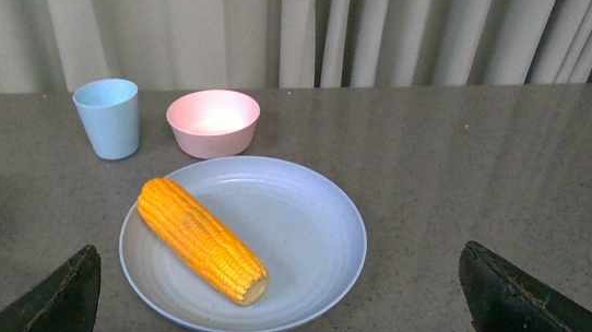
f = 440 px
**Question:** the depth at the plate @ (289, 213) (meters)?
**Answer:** 0.457 m

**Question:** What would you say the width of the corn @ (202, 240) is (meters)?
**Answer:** 0.045 m

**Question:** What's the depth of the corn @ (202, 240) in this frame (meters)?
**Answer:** 0.368 m

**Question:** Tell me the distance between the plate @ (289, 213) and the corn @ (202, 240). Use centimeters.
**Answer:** 12.2 cm

